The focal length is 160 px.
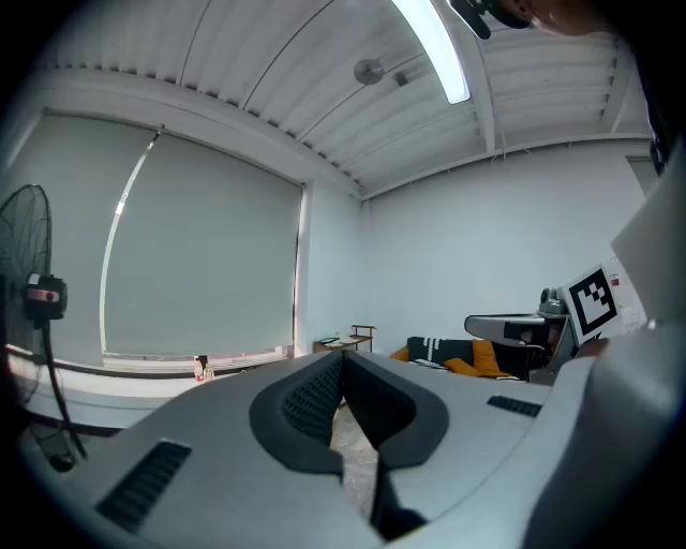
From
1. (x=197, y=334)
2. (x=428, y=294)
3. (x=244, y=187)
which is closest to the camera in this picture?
(x=197, y=334)

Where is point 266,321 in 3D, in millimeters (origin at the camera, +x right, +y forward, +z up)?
(-844, 1636, -544)

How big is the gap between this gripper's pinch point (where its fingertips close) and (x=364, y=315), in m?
2.565

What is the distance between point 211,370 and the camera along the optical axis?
1.030 metres

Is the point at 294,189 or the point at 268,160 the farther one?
the point at 294,189

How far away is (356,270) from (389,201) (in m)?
1.328

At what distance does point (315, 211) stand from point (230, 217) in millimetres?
1014

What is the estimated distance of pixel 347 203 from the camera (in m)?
2.564

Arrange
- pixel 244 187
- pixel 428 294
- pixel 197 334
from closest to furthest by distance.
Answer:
pixel 197 334 → pixel 244 187 → pixel 428 294

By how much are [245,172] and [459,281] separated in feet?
9.586

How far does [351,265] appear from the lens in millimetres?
2434

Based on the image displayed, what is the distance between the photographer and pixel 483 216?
1.636 m

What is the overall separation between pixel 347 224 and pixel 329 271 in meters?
0.883

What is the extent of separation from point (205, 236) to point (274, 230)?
30.58 inches

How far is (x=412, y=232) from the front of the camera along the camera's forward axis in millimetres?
2272

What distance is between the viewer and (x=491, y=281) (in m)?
1.535

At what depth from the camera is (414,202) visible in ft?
7.517

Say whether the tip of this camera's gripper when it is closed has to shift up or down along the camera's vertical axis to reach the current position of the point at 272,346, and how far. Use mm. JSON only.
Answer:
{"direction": "down", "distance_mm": 797}

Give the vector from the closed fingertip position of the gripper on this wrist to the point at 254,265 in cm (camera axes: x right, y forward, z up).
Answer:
(-96.0, 149.8, 12.0)

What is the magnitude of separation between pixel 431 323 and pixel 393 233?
4.732ft

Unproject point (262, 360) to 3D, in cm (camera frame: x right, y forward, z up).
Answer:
(-95.8, 165.0, -105.3)

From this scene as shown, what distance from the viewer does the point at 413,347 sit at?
1.966 metres

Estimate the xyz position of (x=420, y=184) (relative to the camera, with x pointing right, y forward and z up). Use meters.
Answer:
(1.219, 2.243, 1.371)

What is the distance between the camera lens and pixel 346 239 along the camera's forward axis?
2430 mm

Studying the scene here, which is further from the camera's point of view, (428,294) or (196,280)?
(428,294)

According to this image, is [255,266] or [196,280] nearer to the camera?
[196,280]

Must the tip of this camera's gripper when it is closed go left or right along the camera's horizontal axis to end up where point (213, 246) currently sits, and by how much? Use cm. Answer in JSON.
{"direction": "left", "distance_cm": 125.3}
